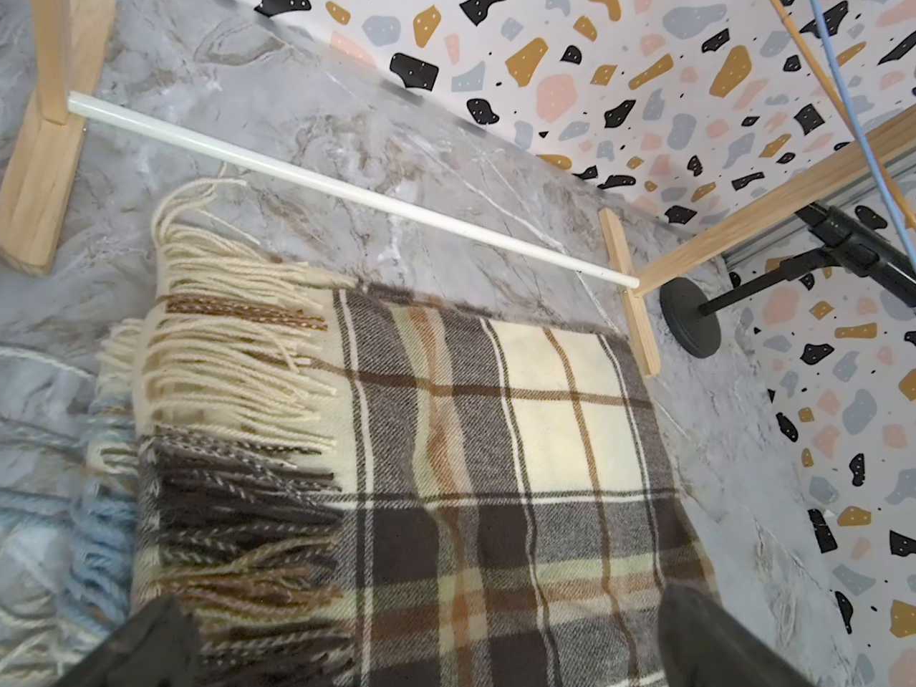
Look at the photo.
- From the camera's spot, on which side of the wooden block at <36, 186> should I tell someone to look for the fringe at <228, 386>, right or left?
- right
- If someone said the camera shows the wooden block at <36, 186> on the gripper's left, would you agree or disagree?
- agree
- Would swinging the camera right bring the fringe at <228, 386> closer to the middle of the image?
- no
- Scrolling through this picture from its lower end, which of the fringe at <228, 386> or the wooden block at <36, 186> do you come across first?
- the fringe
